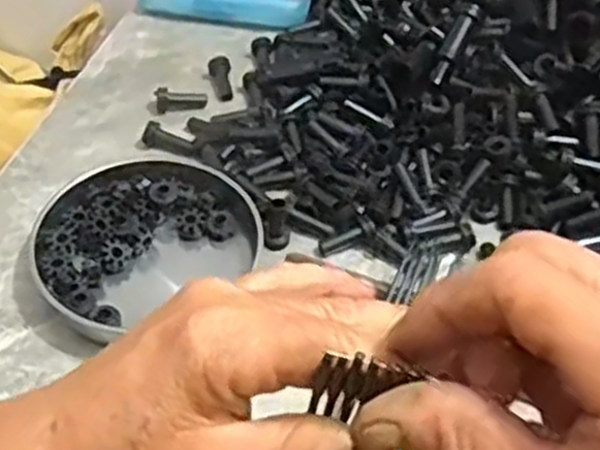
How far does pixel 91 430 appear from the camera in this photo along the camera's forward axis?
0.241 m

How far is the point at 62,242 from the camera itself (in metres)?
0.528

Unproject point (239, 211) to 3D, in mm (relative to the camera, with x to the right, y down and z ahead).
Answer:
(-42, -10, 555)

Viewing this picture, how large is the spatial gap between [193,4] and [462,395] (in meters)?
0.586

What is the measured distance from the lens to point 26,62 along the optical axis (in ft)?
3.450

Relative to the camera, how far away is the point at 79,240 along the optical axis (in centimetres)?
53.2

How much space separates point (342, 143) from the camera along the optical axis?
60.4 centimetres

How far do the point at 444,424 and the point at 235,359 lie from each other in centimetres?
6.1

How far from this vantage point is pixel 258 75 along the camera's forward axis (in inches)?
25.65

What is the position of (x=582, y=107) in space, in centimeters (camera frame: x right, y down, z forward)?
(19.7, -8.3, 58.0)

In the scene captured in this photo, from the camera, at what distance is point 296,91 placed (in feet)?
2.119

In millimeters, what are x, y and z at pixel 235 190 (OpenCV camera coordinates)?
(-44, -24, 550)

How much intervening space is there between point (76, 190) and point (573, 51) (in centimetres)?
37.2

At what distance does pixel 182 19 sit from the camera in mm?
739

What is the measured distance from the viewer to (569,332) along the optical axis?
0.637 feet

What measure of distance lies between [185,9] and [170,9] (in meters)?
0.013
